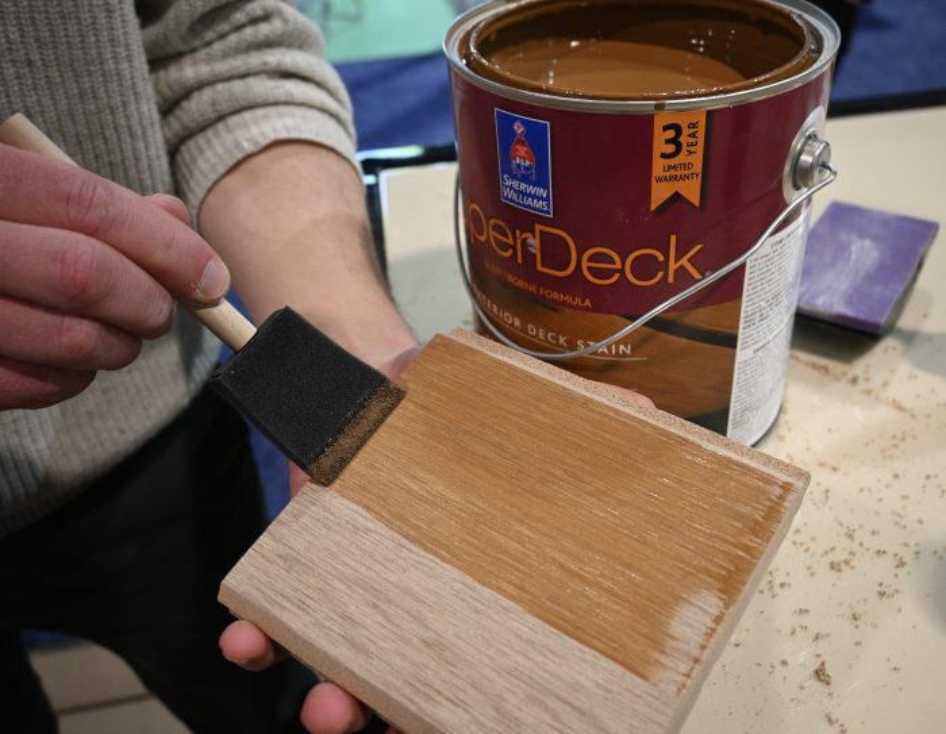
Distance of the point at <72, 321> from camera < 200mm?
no
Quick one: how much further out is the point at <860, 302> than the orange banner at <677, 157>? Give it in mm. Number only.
168
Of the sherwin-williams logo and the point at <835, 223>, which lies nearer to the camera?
sherwin-williams logo
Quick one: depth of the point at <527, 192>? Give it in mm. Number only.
564
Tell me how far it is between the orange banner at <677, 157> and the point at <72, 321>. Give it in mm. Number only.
265
